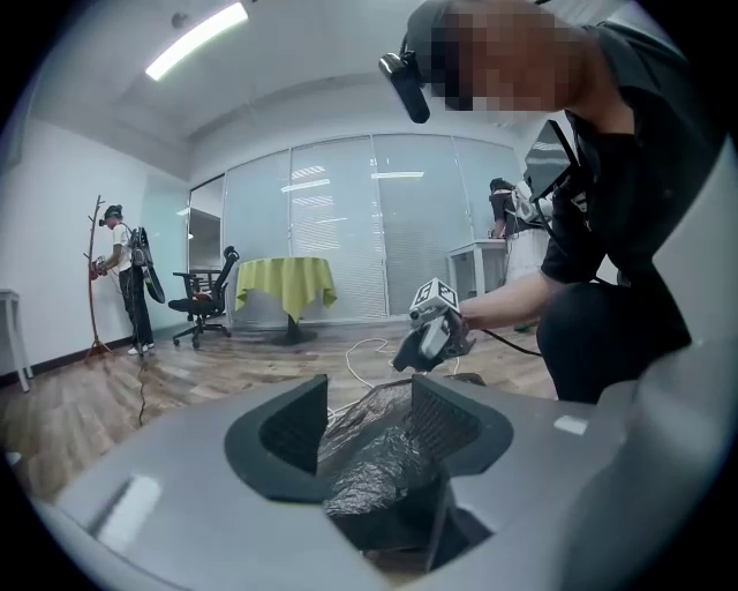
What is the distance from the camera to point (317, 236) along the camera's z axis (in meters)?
2.009

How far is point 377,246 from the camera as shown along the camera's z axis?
2.005 metres

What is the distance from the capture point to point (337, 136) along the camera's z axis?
6.104 ft

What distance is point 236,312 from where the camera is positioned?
2.125 metres

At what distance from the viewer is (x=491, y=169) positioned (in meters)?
1.812

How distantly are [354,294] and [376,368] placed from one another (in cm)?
119.3

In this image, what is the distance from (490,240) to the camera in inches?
52.81

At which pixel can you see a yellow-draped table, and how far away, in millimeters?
(286, 286), 1201 millimeters

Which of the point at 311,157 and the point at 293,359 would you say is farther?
the point at 311,157

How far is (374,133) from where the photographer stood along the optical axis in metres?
1.847

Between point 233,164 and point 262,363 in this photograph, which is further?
point 233,164

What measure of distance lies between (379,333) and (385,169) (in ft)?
6.421

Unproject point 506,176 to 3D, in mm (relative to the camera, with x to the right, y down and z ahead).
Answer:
(1983, -1664, 1801)

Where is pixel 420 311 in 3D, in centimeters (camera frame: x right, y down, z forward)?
(11.4, 3.9, 36.6)

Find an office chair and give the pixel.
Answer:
(187,305)

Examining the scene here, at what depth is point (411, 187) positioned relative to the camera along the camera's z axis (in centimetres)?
192.3

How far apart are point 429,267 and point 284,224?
1879 millimetres

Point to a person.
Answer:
(121,277)

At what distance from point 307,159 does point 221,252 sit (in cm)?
175.8
